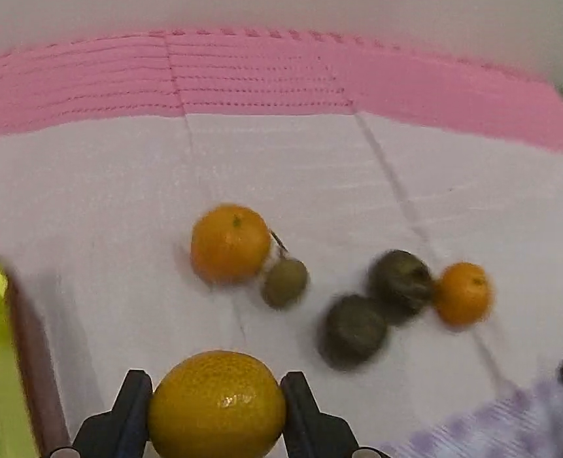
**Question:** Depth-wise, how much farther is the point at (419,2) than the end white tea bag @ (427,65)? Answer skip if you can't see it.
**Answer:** skip

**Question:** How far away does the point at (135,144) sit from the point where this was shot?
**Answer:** The estimated depth of the point at (135,144) from the camera is 279 mm.

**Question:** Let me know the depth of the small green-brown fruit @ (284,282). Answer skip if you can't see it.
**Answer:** The camera sees the small green-brown fruit @ (284,282) at a depth of 219 mm.

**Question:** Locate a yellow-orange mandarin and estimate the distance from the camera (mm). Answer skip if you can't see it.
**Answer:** (217,413), 93 mm

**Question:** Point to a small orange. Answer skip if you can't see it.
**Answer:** (464,294)

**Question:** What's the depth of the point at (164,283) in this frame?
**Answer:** In camera coordinates, the point at (164,283) has a depth of 220 mm.

